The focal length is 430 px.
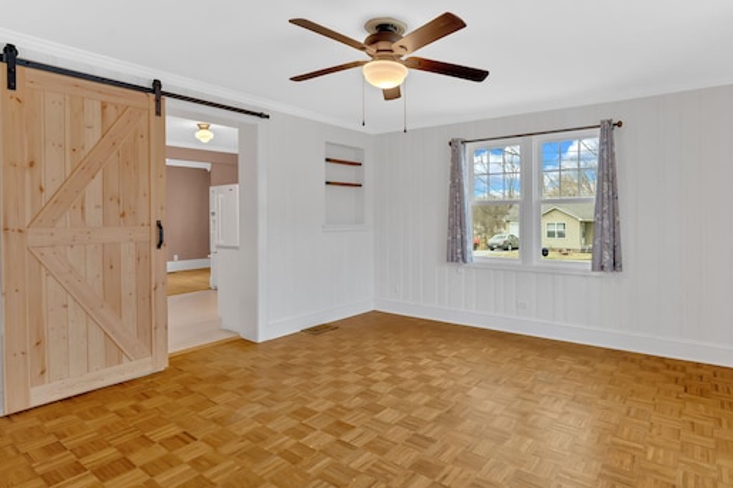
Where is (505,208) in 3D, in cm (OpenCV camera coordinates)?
(166, -43, 491)

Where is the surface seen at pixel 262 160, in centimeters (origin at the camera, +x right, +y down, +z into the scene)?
(-109, -90, 458)

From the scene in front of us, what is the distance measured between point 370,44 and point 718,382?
3.64m

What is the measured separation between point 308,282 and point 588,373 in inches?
122

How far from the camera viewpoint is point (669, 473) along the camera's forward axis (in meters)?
2.12

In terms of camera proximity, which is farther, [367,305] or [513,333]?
[367,305]

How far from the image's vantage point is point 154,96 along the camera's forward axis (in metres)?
3.69

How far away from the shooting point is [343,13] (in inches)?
97.4

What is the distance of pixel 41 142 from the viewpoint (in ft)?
10.4

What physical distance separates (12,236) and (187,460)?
196 cm

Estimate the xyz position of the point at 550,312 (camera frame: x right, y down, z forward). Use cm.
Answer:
(200, 74, 452)

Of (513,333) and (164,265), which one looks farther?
(513,333)

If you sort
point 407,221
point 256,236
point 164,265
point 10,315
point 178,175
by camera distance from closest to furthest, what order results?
1. point 10,315
2. point 164,265
3. point 256,236
4. point 407,221
5. point 178,175

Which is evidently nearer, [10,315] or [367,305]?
[10,315]

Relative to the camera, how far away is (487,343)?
14.5 feet

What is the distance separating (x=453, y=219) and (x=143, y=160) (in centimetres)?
322

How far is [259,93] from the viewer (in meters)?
4.27

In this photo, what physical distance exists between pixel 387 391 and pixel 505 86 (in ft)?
9.41

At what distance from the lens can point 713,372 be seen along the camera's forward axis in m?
3.41

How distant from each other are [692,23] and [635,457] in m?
2.62

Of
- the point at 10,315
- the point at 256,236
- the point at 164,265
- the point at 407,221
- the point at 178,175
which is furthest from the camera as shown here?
the point at 178,175

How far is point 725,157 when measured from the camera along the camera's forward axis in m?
3.45

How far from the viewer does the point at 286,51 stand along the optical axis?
10.2 ft
